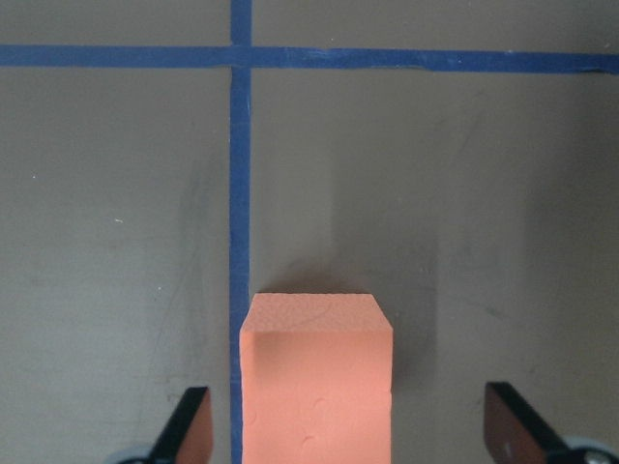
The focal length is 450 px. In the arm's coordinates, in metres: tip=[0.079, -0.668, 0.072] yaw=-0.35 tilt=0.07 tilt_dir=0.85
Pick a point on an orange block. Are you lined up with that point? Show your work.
Orange block: pixel (316, 352)
Where the gripper would land: (343, 387)
Gap right in the image ≈ -0.011 m
Gap up in the image ≈ 0.014 m
Image right, in the arm's axes = (cos(yaw), sin(yaw)) = (cos(-0.35), sin(-0.35)) = (0.939, -0.343)
Image up, in the arm's axes = (-sin(yaw), cos(yaw)) = (0.343, 0.939)
Move = gap right · image right + gap up · image up = -0.011 · (0.939, -0.343) + 0.014 · (0.343, 0.939) = (-0.006, 0.017) m
Goal = tip + move = (0.079, -0.668) + (-0.006, 0.017) = (0.073, -0.651) m
Length of the move = √((-0.006)² + 0.017²) = 0.018 m
Lined up (within 0.02 m)? 0.018 < 0.02, so yes
